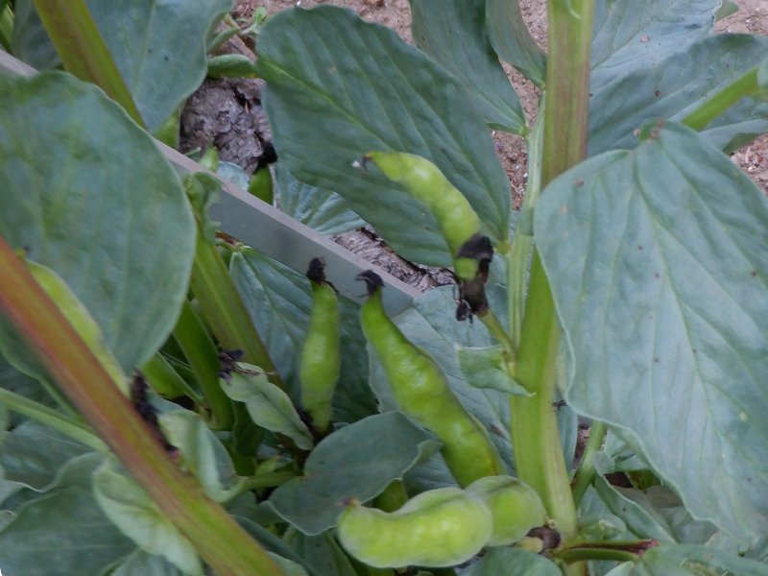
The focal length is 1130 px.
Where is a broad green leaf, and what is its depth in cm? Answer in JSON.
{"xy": [380, 113], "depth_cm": 38.7}
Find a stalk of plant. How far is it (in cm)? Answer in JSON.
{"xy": [227, 309], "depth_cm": 40.2}
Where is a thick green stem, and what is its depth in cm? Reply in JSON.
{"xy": [538, 407], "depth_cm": 35.7}
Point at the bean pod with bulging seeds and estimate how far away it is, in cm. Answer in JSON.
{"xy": [426, 393], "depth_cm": 37.0}
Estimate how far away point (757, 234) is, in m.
0.300
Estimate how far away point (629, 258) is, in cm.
30.2
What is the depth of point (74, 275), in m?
0.319
